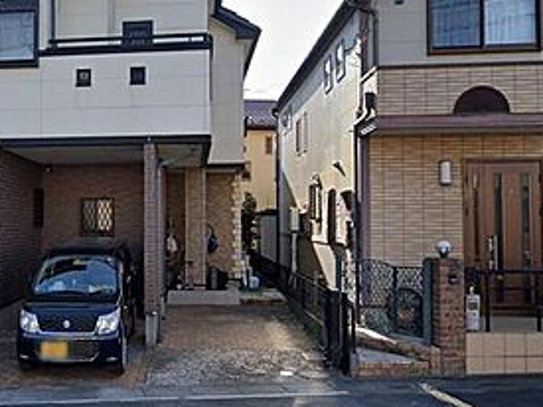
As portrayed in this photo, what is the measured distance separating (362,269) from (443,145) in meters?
2.60

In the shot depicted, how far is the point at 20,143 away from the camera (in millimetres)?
10494

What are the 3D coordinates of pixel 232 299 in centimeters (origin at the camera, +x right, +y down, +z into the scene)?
(-95, 223, 1474)

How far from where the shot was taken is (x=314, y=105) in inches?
667

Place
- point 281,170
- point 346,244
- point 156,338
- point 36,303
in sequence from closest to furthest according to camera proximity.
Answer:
point 36,303
point 156,338
point 346,244
point 281,170

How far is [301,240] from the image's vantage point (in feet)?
59.0

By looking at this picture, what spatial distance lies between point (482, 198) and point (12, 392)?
805 cm

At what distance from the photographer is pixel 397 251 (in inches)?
440

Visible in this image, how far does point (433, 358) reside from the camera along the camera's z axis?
837 centimetres

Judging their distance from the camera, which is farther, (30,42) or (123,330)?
(30,42)

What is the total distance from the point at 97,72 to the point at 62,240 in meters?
4.97

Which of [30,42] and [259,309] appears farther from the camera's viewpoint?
[259,309]

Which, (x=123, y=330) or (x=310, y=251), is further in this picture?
(x=310, y=251)

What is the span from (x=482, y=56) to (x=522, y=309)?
173 inches

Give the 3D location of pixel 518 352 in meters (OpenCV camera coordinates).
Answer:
(3.15, 1.93, 8.55)

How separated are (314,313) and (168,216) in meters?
5.88

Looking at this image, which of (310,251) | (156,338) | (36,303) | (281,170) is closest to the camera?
(36,303)

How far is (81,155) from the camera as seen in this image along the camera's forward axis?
39.4ft

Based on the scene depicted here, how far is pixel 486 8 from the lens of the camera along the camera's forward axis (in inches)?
459

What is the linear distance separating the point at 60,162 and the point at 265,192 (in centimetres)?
1529

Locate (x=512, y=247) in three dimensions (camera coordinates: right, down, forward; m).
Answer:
(4.01, 0.75, 11.17)

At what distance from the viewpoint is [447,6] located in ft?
38.3

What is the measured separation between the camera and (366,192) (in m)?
11.2
